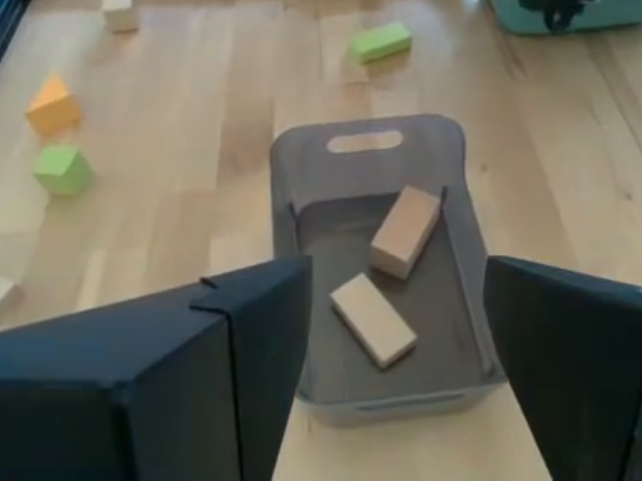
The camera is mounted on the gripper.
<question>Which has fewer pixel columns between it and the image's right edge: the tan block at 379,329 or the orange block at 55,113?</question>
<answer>the tan block</answer>
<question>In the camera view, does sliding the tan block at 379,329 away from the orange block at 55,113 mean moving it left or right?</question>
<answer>right</answer>
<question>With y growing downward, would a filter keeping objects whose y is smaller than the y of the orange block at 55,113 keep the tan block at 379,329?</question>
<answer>no</answer>
